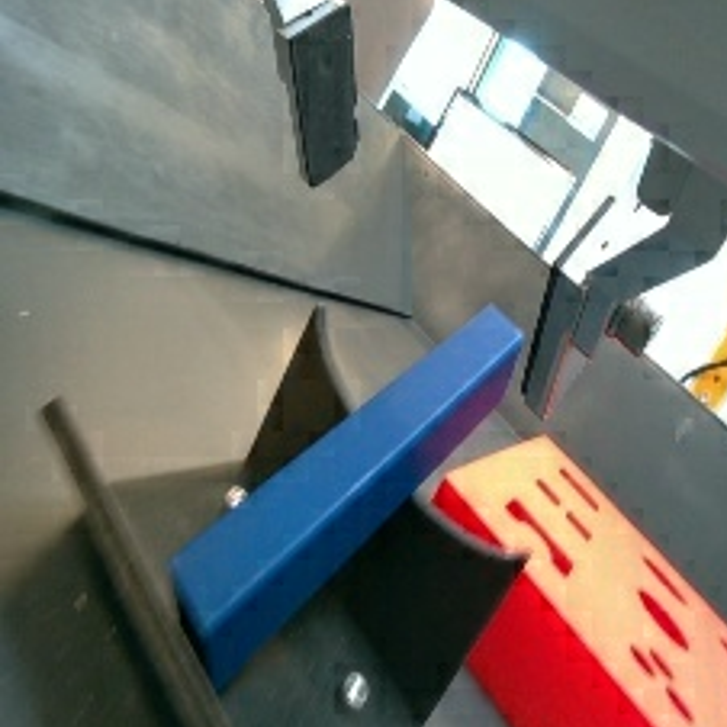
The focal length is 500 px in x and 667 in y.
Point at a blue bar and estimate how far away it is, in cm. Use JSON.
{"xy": [239, 580], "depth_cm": 13.3}
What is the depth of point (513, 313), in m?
0.628
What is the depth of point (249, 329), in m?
0.357
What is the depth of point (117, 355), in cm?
24.7
